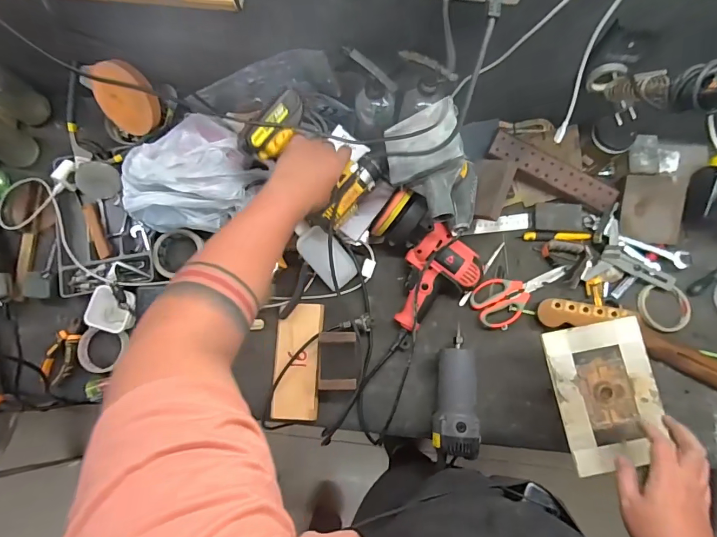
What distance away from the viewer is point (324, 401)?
0.710 metres

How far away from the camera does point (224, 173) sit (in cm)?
67.2

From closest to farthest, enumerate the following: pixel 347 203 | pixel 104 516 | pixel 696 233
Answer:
pixel 104 516 → pixel 347 203 → pixel 696 233

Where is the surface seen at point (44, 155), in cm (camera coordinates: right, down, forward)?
(-62.7, -22.5, 80.3)

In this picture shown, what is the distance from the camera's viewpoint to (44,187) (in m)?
0.783

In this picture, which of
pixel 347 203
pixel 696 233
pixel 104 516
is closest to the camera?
pixel 104 516

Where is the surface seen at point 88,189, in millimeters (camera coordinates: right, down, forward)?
(-510, -150, 761)

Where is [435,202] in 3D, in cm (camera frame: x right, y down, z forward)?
(11.4, -9.7, 59.0)

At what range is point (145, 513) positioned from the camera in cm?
19.8

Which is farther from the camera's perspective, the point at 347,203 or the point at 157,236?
the point at 157,236

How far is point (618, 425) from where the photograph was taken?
1.935ft

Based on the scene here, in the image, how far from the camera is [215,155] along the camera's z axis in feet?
2.161

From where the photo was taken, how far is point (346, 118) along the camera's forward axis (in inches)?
27.97

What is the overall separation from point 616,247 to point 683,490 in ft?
1.267

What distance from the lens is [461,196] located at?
669 mm

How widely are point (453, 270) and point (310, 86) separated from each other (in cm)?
39.0

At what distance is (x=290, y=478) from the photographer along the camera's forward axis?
4.370 feet

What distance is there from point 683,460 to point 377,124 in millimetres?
639

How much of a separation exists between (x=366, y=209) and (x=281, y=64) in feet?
0.947

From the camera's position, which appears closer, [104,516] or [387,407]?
[104,516]

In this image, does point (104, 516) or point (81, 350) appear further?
point (81, 350)

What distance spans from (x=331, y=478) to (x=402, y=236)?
1045 mm

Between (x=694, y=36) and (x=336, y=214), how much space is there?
20.07 inches
